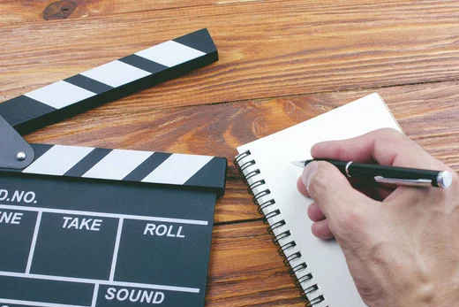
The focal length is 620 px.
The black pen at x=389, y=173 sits 52.2 centimeters from the camera.
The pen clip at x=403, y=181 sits 51.6 centimeters from the camera.
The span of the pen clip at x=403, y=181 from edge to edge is 0.4 centimeters.
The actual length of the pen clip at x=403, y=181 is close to 4.7 centimeters.
